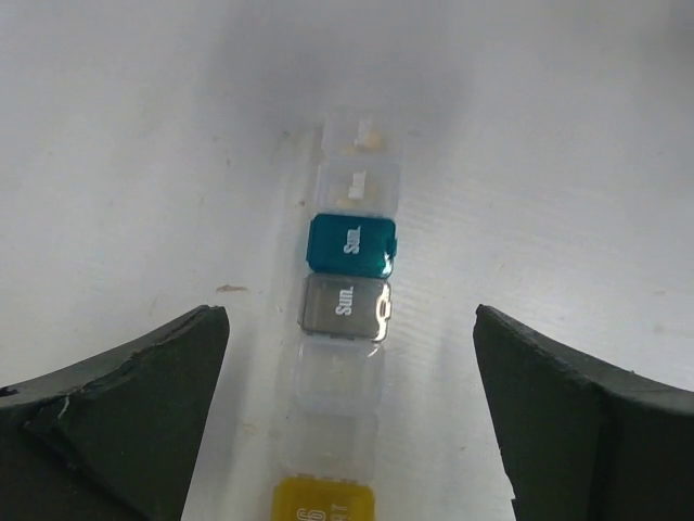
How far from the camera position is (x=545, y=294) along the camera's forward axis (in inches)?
8.24

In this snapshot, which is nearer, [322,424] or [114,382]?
[114,382]

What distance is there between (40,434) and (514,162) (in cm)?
22.7

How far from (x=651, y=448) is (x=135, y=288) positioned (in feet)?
0.714

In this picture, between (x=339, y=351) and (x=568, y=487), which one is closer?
(x=568, y=487)

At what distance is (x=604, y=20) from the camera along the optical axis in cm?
24.7

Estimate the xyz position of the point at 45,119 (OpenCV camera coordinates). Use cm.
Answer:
(-17.3, -8.3, 24.1)

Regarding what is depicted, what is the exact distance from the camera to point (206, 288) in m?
0.215

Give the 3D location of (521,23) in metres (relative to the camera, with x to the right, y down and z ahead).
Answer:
(0.102, -0.142, 0.248)

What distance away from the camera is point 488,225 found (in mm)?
219

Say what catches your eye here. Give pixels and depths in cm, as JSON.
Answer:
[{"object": "pill-box strip", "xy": [337, 375], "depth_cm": 20.2}]

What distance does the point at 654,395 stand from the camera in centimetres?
7.4

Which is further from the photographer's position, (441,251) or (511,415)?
(441,251)

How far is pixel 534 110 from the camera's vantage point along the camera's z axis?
0.234 metres

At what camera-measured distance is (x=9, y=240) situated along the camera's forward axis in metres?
0.224

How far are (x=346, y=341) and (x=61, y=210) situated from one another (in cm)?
16.9

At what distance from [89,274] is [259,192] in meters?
0.097

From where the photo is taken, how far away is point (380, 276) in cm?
19.1
